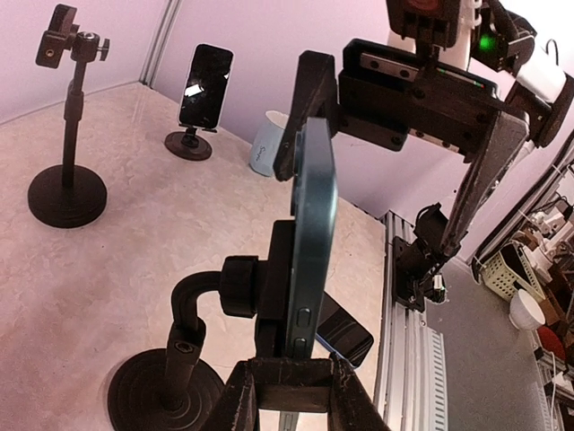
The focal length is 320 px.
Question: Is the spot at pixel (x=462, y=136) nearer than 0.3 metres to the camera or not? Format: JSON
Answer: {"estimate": true}

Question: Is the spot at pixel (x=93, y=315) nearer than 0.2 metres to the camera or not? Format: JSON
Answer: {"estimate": false}

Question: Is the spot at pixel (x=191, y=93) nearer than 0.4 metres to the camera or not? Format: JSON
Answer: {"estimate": false}

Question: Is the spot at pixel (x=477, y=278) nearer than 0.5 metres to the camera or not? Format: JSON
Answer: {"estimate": false}

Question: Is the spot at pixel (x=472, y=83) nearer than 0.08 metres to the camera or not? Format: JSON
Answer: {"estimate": false}

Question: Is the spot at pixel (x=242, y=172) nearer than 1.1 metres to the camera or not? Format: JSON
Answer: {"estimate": true}

